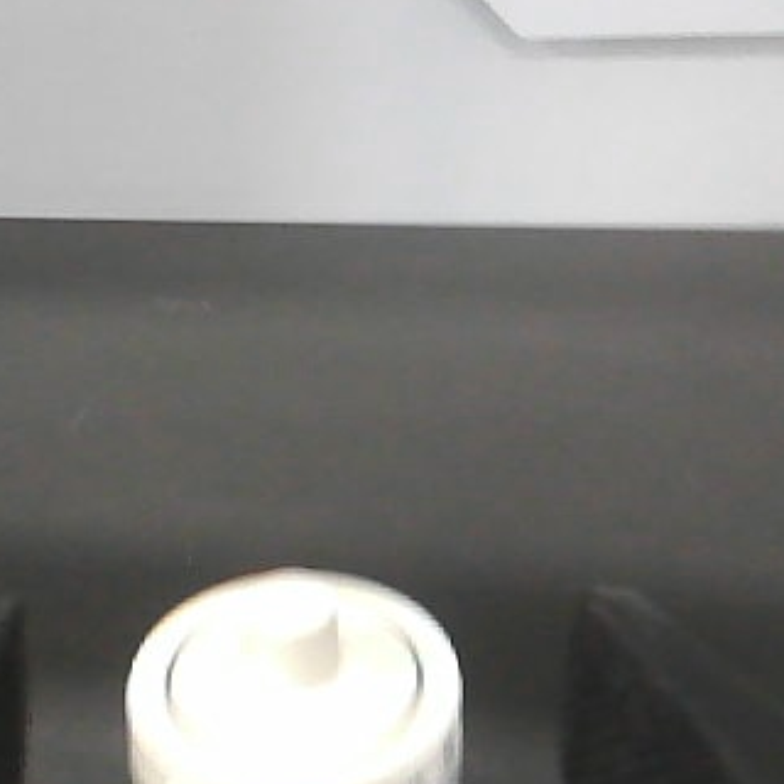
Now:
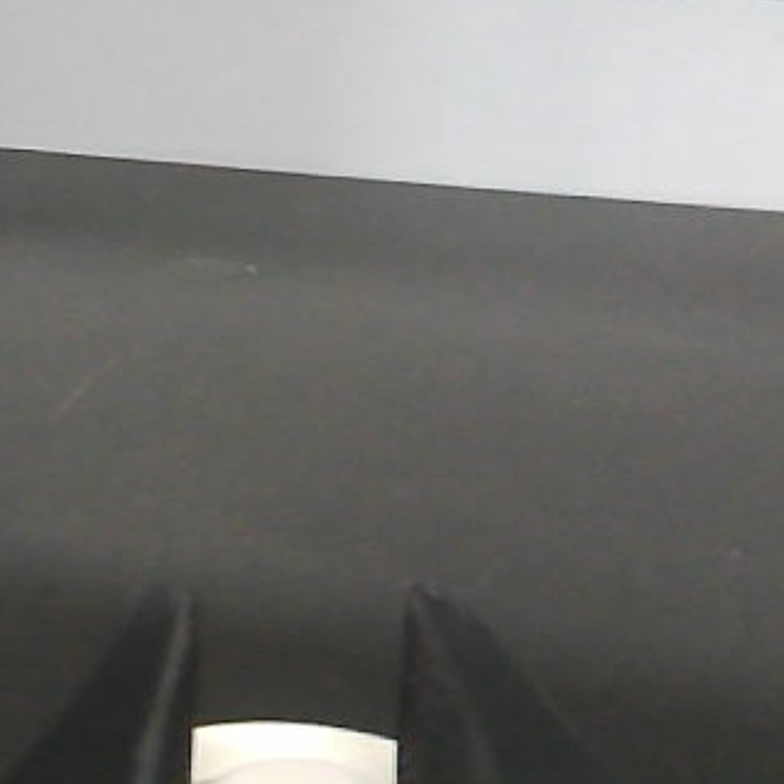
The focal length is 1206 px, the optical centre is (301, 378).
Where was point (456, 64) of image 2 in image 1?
[355, 125]
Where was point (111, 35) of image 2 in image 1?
[65, 117]
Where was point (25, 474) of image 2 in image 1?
[52, 475]
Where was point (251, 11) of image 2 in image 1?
[182, 91]
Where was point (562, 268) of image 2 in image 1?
[451, 286]
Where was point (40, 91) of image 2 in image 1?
[5, 167]
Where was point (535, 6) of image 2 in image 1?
[414, 76]
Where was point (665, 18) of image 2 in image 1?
[518, 80]
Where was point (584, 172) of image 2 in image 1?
[466, 206]
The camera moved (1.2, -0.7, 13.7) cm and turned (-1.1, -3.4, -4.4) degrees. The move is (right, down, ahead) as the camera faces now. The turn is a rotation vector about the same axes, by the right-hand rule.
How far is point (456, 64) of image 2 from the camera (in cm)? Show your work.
Same point in image 1: (355, 125)
Lens distortion: small
Without the rotation = (355, 125) rotated by (1.1, 3.4, 4.4) degrees = (448, 107)
Disparity in y = 107 - 64 = 43 px
Pixels from centre = 107 - 378 = -271 px
Depth = (focal length * move down - pixels from centre * move ahead) / disparity = (1206 * (-0.7) - (-271) * 13.7) / 43 = (-844.2 - (-3712.7)) / 43 = 2868.5 / 43 = 66.7 cm
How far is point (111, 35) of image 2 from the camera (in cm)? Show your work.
Same point in image 1: (65, 117)
Lens distortion: small
Without the rotation = (65, 117) rotated by (1.1, 3.4, 4.4) degrees = (159, 81)
Disparity in x = 159 - 111 = 48 px
Pixels from centre = 159 - 301 = -142 px
Depth = (focal length * move right - pixels from centre * move ahead) / disparity = (1206 * 1.2 - (-142) * 13.7) / 48 = (1447.2 - (-1945.4)) / 48 = 3392.6 / 48 = 70.7 cm
